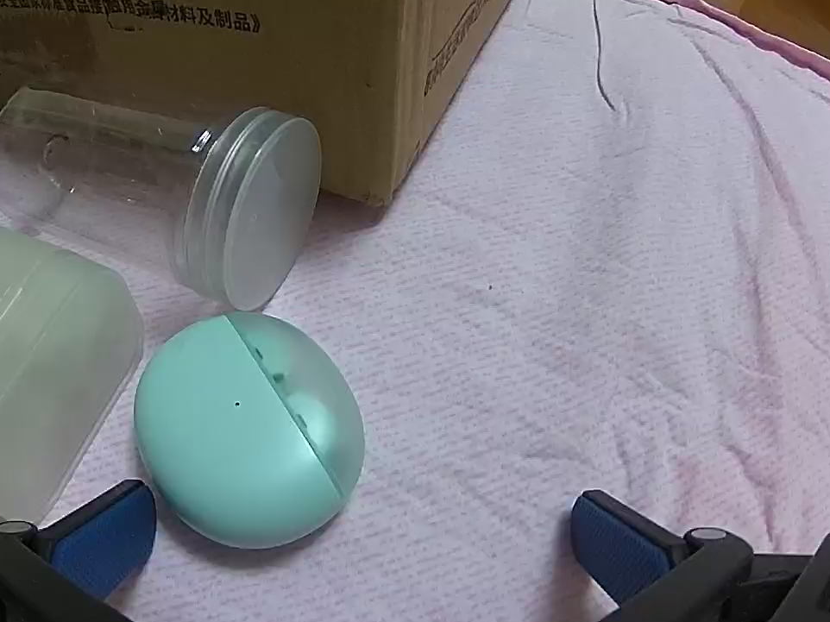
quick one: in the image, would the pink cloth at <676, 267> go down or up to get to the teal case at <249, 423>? down
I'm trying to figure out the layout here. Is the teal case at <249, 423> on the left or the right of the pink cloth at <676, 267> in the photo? left
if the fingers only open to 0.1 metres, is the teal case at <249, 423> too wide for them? no
